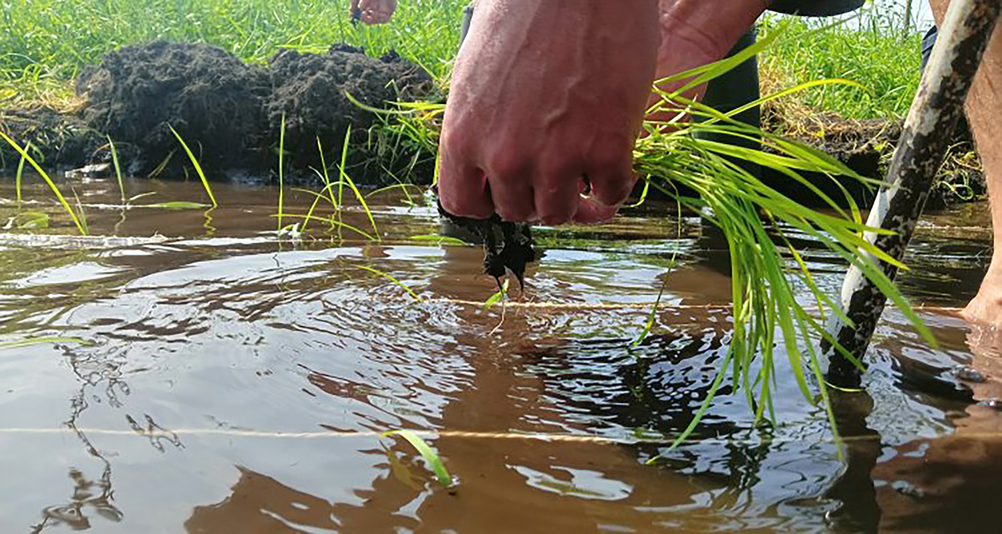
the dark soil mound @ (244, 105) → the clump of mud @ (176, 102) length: 0.09m
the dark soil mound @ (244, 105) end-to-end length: 0.44m
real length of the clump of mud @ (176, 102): 0.24m
